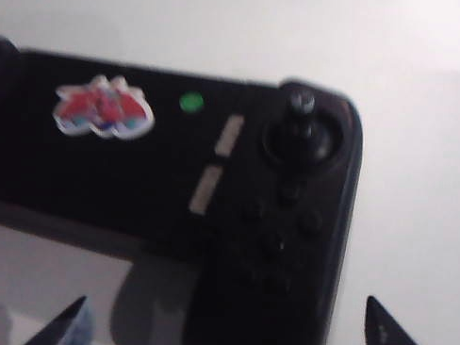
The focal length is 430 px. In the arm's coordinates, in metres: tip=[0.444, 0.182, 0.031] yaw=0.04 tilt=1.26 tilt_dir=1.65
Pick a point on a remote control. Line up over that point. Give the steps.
Remote control: pixel (234, 175)
Where the gripper would land: (246, 337)
Gap right in the picture ≈ -0.006 m
Gap up in the picture ≈ 0.050 m
Picture right, in the arm's axes = (cos(yaw), sin(yaw)) = (cos(0.04), sin(0.04)) = (0.999, 0.040)
Picture up, in the arm's axes = (-sin(yaw), cos(yaw)) = (-0.040, 0.999)
Move = gap right × picture right + gap up × picture up = -0.006 × (0.999, 0.040) + 0.050 × (-0.040, 0.999) = (-0.008, 0.050) m
New position = tip + move = (0.444, 0.182) + (-0.008, 0.050) = (0.436, 0.232) m
Distance to move = √((-0.008)² + 0.050²) = 0.051 m
Lined up already (within 0.02 m)? 0.051 ≥ 0.02, so no
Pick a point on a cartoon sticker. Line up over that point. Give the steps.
Cartoon sticker: pixel (106, 107)
Where the gripper would land: (246, 337)
Gap right in the picture ≈ -0.067 m
Gap up in the picture ≈ 0.095 m
Picture right, in the arm's axes = (cos(yaw), sin(yaw)) = (cos(0.04), sin(0.04)) = (0.999, 0.040)
Picture up, in the arm's axes = (-sin(yaw), cos(yaw)) = (-0.040, 0.999)
Move = gap right × picture right + gap up × picture up = -0.067 × (0.999, 0.040) + 0.095 × (-0.040, 0.999) = (-0.071, 0.092) m
New position = tip + move = (0.444, 0.182) + (-0.071, 0.092) = (0.373, 0.274) m
Distance to move = √((-0.071)² + 0.092²) = 0.116 m
Lined up already (within 0.02 m)? 0.116 ≥ 0.02, so no
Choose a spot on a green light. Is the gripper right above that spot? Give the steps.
Green light: pixel (191, 102)
Where the gripper would land: (246, 337)
Gap right in the picture ≈ -0.029 m
Gap up in the picture ≈ 0.095 m
Picture right, in the arm's axes = (cos(yaw), sin(yaw)) = (cos(0.04), sin(0.04)) = (0.999, 0.040)
Picture up, in the arm's axes = (-sin(yaw), cos(yaw)) = (-0.040, 0.999)
Move = gap right × picture right + gap up × picture up = -0.029 × (0.999, 0.040) + 0.095 × (-0.040, 0.999) = (-0.033, 0.094) m
New position = tip + move = (0.444, 0.182) + (-0.033, 0.094) = (0.411, 0.276) m
Distance to move = √((-0.033)² + 0.094²) = 0.100 m
Lined up (within 0.02 m)? 0.100 ≥ 0.02, so no
